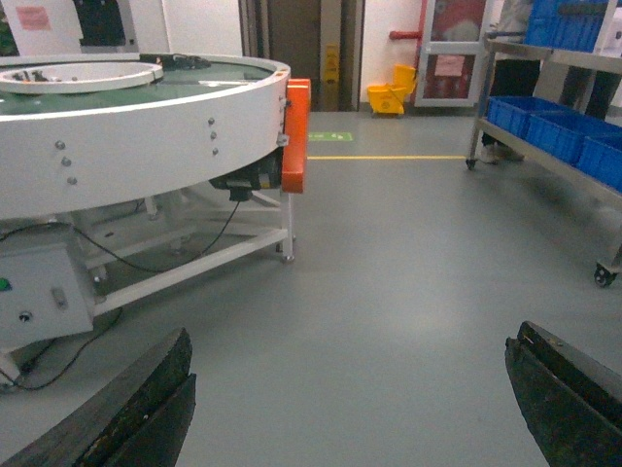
Compare the depth of point <486, 100> and point <604, 420>; which is closer to the camera?
a. point <604, 420> b. point <486, 100>
Answer:
a
What is the distance between the camera and point <168, 227>?
a. 3.08m b. 1.85m
Answer:
b
camera to point <52, 227> distance pls
a. 2.14m b. 1.16m
Answer:
b
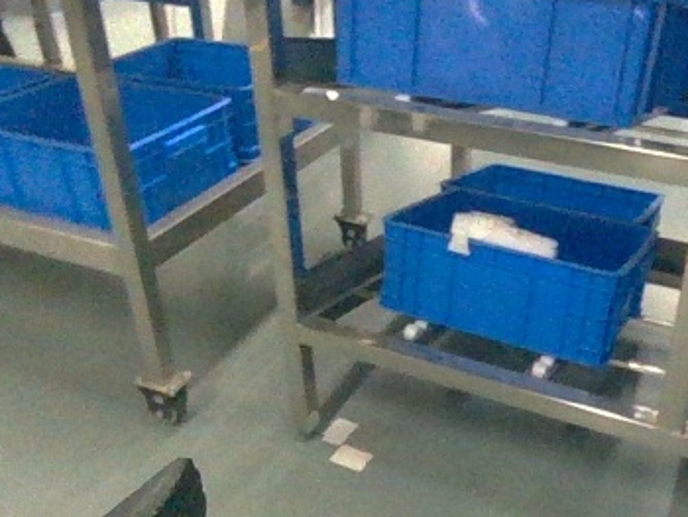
What is the distance between the camera and point <287, 138>?
a. 0.65m b. 0.34m c. 0.18m d. 1.23m
Answer:
d
camera to point <441, 85> distance pls
a. 1.69m b. 0.71m c. 1.10m
Answer:
c
